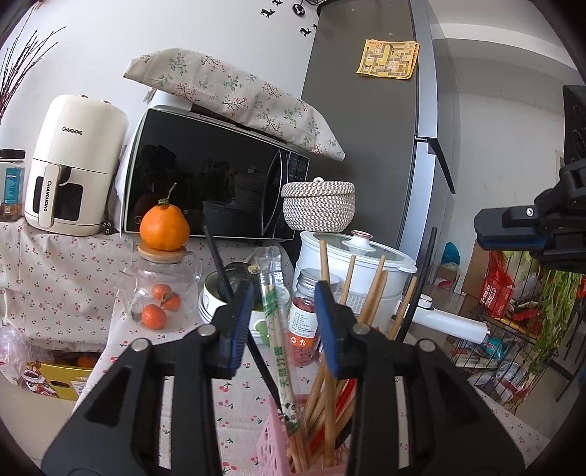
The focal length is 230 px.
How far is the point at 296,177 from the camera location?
0.593 m

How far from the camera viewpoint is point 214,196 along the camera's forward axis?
0.473 meters

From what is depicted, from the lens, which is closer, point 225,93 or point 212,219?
point 225,93

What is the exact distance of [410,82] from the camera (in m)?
0.534

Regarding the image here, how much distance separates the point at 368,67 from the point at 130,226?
2.948 ft

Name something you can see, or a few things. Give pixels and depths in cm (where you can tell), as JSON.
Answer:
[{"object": "pink basket", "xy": [278, 436]}, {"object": "wrapped chopsticks", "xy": [277, 330], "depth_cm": 13.8}]

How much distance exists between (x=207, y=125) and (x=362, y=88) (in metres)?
0.600

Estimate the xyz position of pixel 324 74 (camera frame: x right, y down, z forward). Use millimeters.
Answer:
(182, -679, 801)

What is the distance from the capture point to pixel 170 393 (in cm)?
18.6

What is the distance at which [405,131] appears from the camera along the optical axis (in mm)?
567

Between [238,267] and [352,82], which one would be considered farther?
[352,82]

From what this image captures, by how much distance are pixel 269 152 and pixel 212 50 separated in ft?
1.823

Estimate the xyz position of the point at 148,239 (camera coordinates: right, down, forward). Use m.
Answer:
(-0.196, 0.013, 0.287)

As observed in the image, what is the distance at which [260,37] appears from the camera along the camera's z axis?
712mm

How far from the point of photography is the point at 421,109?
52.2 cm

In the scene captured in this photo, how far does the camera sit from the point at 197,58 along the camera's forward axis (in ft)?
1.080

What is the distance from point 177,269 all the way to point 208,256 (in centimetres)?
20.8

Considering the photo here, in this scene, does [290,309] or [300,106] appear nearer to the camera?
[290,309]
